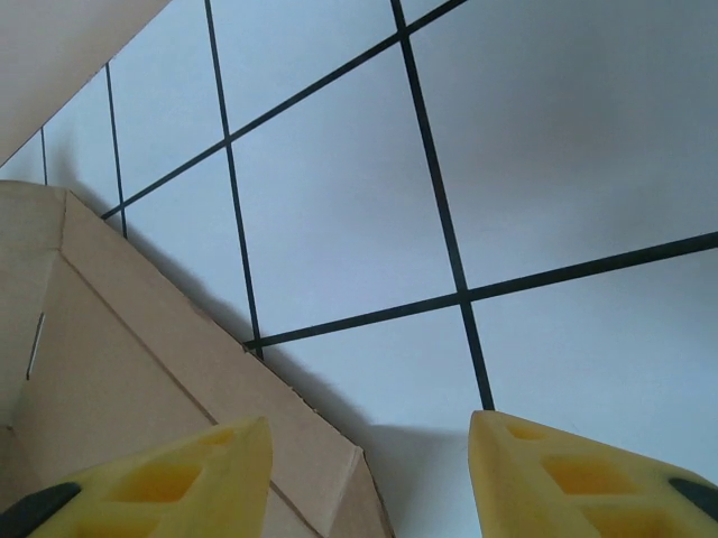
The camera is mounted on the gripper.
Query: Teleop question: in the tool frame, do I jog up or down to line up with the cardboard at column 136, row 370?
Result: Down.
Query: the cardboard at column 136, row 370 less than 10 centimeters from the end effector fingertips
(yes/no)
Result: No.
